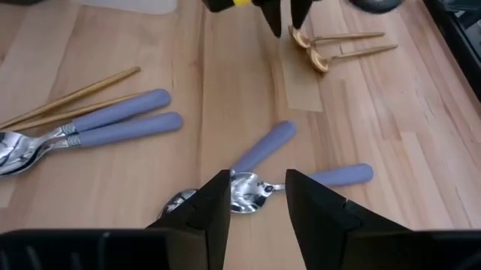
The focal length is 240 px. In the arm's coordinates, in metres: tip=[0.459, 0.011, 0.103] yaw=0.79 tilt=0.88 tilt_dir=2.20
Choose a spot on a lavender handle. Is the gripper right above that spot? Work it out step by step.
Lavender handle: at (281, 134)
Where the gripper would land: (226, 220)
Gap right in the picture: about 0.053 m
Gap up in the picture: about 0.085 m
Picture right, in the arm's axes = (cos(yaw), sin(yaw)) = (cos(0.79), sin(0.79)) = (0.704, 0.710)
Picture up, in the arm's axes = (-sin(yaw), cos(yaw)) = (-0.710, 0.704)
Move = gap right * picture right + gap up * picture up = 0.053 * (0.704, 0.710) + 0.085 * (-0.710, 0.704) = (-0.023, 0.097) m
New position = tip + move = (0.459, 0.011) + (-0.023, 0.097) = (0.436, 0.108) m
Length of the move = sqrt((-0.023)^2 + 0.097^2) = 0.100 m
Lined up (within 0.02 m)? 0.100 >= 0.02, so no
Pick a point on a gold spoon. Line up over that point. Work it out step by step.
Gold spoon: at (319, 62)
Where the gripper would land: (226, 220)
Gap right in the picture: about 0.105 m
Gap up in the picture: about 0.183 m
Picture right, in the arm's axes = (cos(yaw), sin(yaw)) = (cos(0.79), sin(0.79)) = (0.704, 0.710)
Picture up, in the arm's axes = (-sin(yaw), cos(yaw)) = (-0.710, 0.704)
Move = gap right * picture right + gap up * picture up = 0.105 * (0.704, 0.710) + 0.183 * (-0.710, 0.704) = (-0.056, 0.203) m
New position = tip + move = (0.459, 0.011) + (-0.056, 0.203) = (0.403, 0.214) m
Length of the move = sqrt((-0.056)^2 + 0.203^2) = 0.211 m
Lined up already (within 0.02 m)? 0.211 >= 0.02, so no
